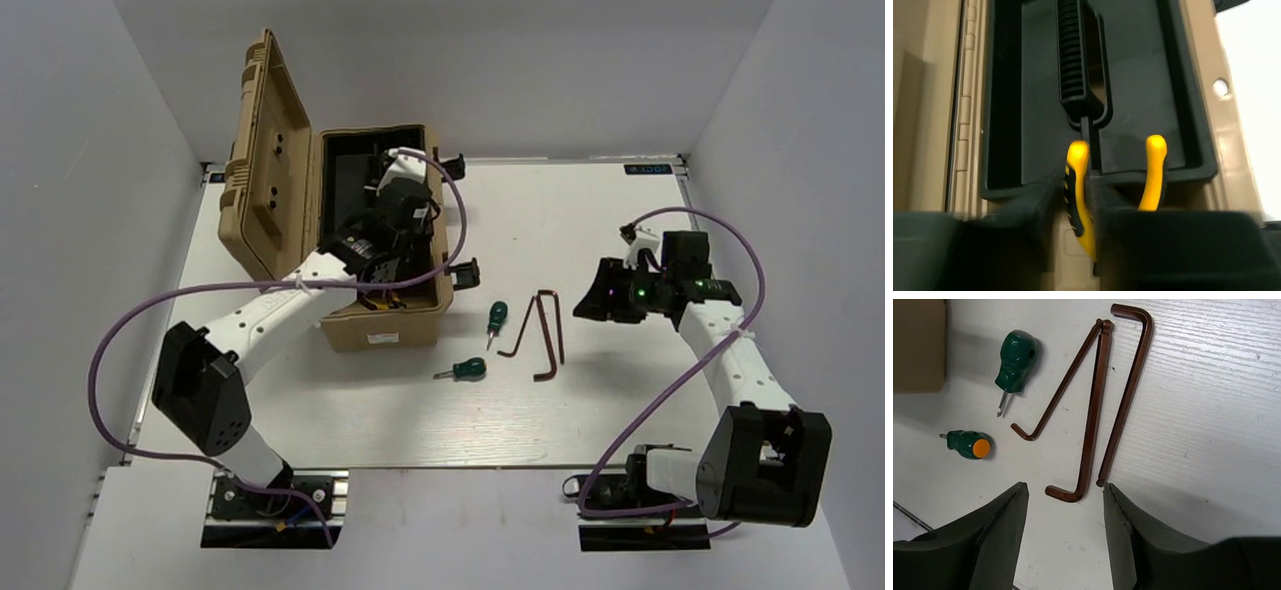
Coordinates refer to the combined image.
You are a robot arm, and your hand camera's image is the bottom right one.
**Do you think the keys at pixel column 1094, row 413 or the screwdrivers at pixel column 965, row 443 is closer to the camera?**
The keys, I think.

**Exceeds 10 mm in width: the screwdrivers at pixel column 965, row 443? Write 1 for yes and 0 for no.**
1

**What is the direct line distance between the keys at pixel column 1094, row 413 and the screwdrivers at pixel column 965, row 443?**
roughly 0.157 m

